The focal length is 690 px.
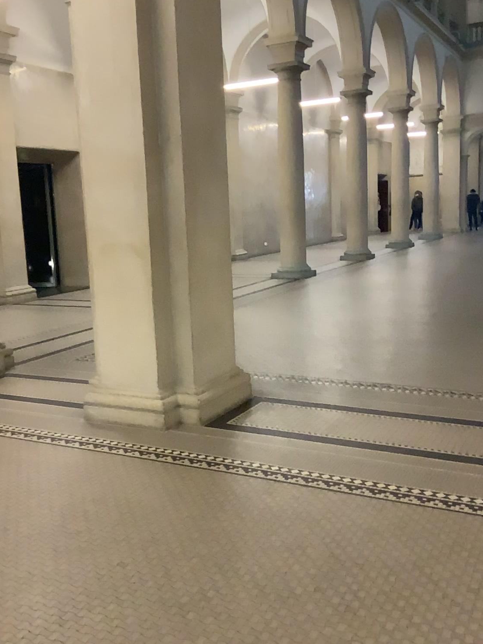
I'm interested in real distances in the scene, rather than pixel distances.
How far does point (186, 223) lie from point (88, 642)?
120 inches

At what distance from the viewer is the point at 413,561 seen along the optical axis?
2.94 meters

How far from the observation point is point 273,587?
9.12 ft

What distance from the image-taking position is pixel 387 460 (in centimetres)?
405

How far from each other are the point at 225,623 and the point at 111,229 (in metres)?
3.00

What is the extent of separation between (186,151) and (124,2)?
1085 mm

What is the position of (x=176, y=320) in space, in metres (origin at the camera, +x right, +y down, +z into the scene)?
(-0.46, -0.01, 4.89)

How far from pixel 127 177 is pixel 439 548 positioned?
3.09m

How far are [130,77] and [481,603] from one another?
3.80 meters

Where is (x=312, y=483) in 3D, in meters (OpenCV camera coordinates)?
(0.39, 0.88, 3.79)

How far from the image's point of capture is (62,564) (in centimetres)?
301

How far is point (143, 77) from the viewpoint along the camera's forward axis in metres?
4.68

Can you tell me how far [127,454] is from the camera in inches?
170

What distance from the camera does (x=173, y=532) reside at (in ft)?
10.7

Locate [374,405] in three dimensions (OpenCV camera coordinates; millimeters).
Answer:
(936, 587, 4893)

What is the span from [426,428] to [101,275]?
247 cm

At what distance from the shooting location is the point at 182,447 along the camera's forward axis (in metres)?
4.37

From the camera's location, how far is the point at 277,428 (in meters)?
4.67
